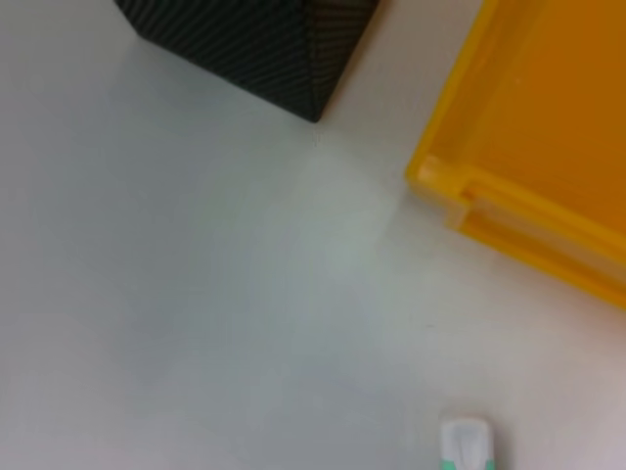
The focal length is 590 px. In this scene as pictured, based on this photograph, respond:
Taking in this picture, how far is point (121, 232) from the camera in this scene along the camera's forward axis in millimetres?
200

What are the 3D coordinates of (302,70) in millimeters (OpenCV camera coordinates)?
(-5, -45, 160)

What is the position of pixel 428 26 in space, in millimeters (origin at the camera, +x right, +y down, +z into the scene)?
(37, -71, 204)

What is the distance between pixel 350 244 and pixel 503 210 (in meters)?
0.065

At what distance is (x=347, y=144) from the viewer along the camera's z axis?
200 mm

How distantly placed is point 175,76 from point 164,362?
0.097m

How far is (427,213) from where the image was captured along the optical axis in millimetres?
196

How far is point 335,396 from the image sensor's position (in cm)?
19.0

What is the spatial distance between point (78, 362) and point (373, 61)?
0.140m

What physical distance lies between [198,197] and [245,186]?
0.054 feet

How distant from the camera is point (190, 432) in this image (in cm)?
19.1

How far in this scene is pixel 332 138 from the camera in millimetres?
201

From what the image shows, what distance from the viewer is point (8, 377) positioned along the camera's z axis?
0.196 metres

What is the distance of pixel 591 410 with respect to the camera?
187 millimetres

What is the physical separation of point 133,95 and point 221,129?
0.108 feet

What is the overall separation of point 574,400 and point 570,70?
107 millimetres

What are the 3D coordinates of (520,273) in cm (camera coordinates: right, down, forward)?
(6.5, 1.2, 19.3)

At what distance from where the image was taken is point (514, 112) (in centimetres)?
19.8
